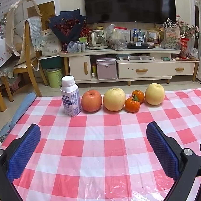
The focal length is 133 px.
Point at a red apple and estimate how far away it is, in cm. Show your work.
Position in the image: (92, 100)
Edge pixels: (91, 90), (91, 112)
Apparent size = 112 - 90 = 22 px
Real size ~ 8.0 cm
Depth = focal length * real size / apparent size = 133 * 8.0 / 22 = 48.4 cm
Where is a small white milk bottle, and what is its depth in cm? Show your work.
Position in the image: (70, 97)
Edge pixels: (67, 75), (73, 117)
Apparent size = sqrt((73 - 67)**2 + (117 - 75)**2) = 42 px
Real size ~ 14.3 cm
Depth = focal length * real size / apparent size = 133 * 14.3 / 42 = 45.3 cm
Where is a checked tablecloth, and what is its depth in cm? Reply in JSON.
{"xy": [95, 153], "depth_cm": 30.6}
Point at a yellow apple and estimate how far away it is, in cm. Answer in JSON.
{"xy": [114, 99], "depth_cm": 43.1}
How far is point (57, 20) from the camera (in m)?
1.42
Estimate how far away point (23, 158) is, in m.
0.07
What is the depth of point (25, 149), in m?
0.08
